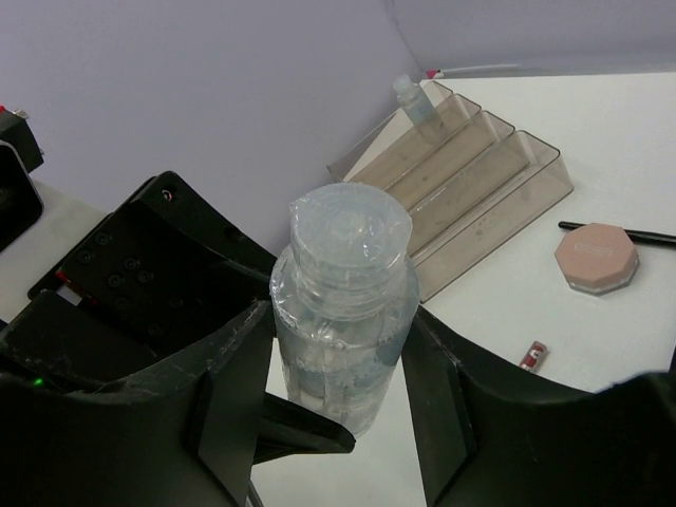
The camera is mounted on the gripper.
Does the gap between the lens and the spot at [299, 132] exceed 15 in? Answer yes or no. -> yes
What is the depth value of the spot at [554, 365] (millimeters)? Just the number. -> 382
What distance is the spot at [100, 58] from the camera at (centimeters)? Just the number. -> 56.7
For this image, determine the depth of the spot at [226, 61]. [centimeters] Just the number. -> 65.3
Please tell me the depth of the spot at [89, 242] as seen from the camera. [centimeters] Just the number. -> 15.9
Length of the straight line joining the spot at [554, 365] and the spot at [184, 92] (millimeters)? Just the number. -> 612
